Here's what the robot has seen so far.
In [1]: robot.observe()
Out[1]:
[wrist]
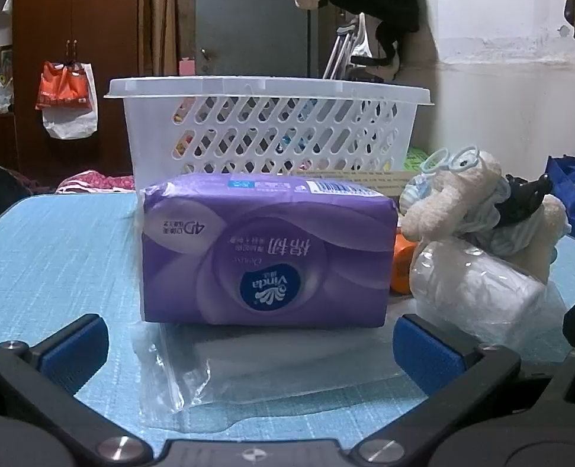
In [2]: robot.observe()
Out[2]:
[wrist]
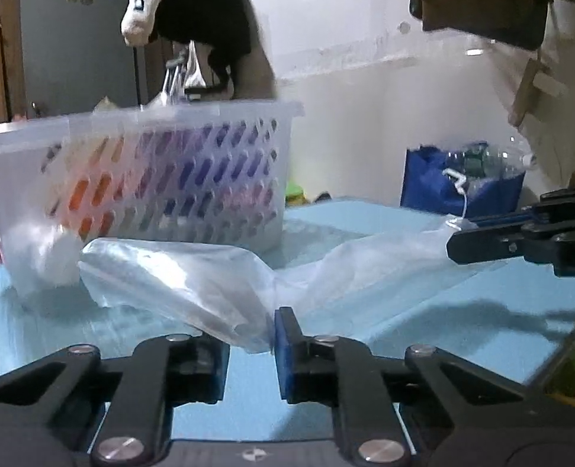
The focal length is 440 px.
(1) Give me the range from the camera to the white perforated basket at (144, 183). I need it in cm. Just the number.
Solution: 28.4
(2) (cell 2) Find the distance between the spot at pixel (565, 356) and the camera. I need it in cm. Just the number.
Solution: 18.9
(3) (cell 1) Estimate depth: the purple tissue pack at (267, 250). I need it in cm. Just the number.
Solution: 19.6
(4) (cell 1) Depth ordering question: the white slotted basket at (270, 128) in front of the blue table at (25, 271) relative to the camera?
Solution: No.
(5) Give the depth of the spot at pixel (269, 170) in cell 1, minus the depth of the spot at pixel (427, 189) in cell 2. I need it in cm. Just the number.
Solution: -46.3
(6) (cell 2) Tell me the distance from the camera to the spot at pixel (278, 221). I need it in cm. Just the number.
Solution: 38.5
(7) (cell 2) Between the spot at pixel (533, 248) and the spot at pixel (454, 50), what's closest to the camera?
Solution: spot at pixel (533, 248)
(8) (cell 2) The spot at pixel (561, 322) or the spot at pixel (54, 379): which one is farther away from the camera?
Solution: spot at pixel (561, 322)
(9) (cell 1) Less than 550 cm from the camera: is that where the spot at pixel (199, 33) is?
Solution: Yes.
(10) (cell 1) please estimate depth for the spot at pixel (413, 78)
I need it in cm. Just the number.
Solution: 146.4
